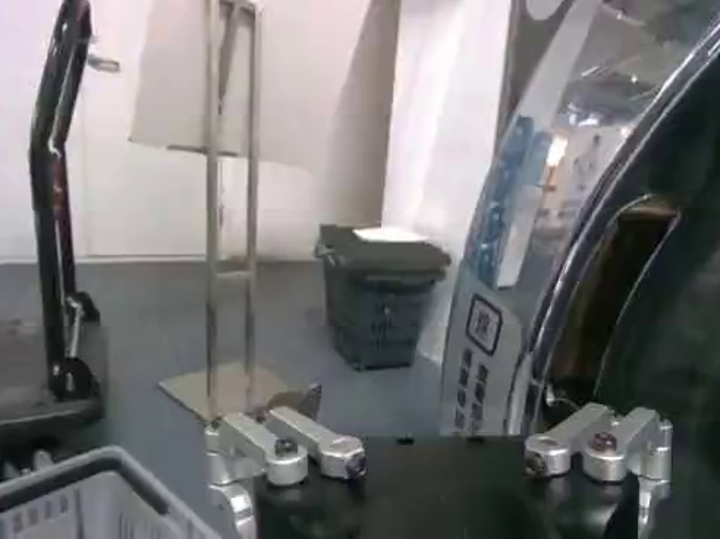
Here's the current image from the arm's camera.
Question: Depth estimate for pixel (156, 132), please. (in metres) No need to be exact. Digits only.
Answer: 1.18

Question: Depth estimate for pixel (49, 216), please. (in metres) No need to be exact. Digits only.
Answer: 0.81

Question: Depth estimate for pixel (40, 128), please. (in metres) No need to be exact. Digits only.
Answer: 0.80

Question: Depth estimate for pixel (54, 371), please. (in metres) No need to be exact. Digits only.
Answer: 0.83

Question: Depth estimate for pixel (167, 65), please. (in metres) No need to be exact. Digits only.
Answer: 1.15

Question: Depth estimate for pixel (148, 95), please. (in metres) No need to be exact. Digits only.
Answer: 1.15

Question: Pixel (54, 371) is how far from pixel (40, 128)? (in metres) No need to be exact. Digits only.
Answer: 0.39

